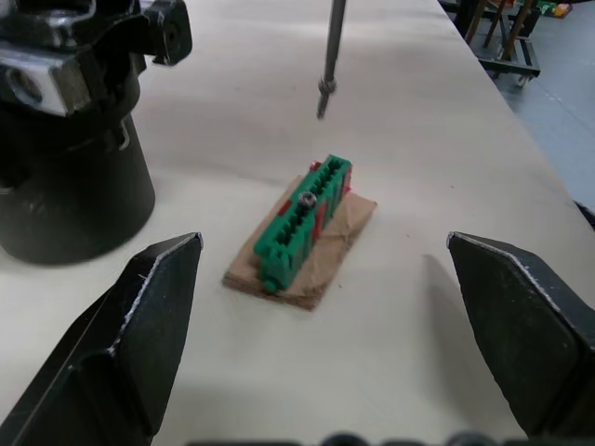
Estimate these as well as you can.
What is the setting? It's a pale tabletop in an indoor space.
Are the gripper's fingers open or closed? Open
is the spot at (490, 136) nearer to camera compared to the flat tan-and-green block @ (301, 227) no
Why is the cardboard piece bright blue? It's brown, not blue.
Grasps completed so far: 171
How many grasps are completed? 171 grasps
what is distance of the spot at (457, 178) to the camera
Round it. I'd estimate 0.14 meters.
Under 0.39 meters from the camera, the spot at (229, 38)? yes
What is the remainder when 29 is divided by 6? The remainder is 5.
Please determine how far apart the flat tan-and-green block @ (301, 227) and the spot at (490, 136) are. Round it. ~0.12 meters
